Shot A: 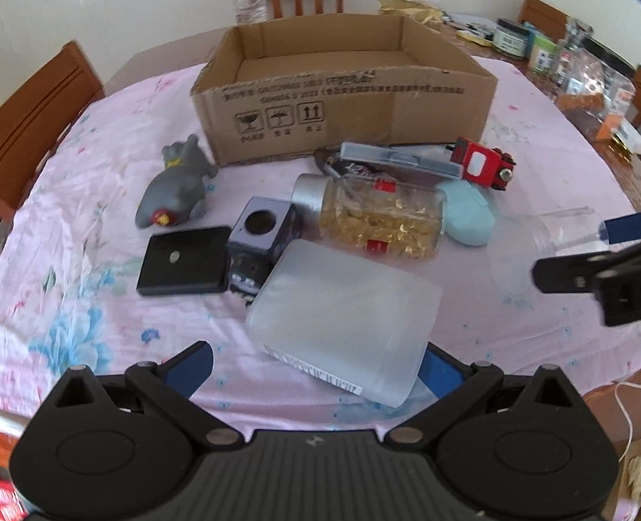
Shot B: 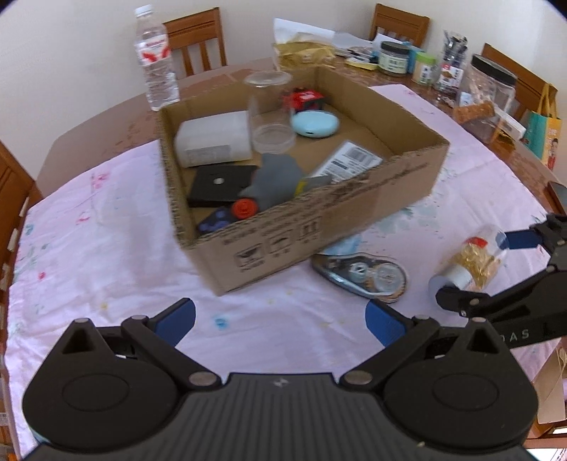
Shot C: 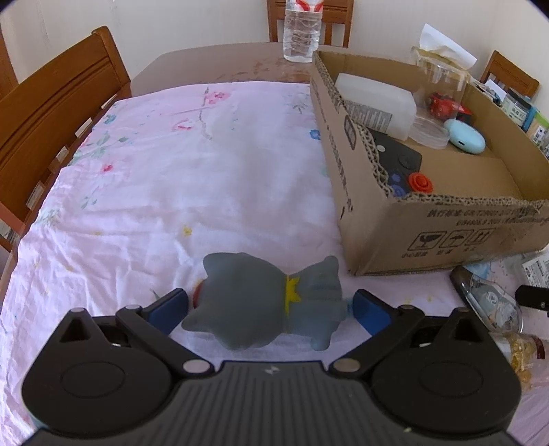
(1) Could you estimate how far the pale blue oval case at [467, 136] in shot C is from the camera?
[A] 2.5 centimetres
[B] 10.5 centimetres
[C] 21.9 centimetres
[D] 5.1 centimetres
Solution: C
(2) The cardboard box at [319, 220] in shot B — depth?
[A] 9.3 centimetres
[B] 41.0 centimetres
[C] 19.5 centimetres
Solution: C
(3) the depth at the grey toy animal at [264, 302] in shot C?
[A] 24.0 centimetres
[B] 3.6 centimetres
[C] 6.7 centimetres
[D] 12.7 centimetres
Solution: D
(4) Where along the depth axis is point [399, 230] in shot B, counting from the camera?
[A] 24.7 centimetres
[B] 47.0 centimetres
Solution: A
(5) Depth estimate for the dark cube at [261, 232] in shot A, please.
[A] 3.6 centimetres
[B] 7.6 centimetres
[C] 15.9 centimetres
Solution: C
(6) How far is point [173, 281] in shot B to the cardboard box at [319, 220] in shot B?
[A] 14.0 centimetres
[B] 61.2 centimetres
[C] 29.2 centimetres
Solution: A
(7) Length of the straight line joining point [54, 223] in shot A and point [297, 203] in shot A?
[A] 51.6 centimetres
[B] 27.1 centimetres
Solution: B
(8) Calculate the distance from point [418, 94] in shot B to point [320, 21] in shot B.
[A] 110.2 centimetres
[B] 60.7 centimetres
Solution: A
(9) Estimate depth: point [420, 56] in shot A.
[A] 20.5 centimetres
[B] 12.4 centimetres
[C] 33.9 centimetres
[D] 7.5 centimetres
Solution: C
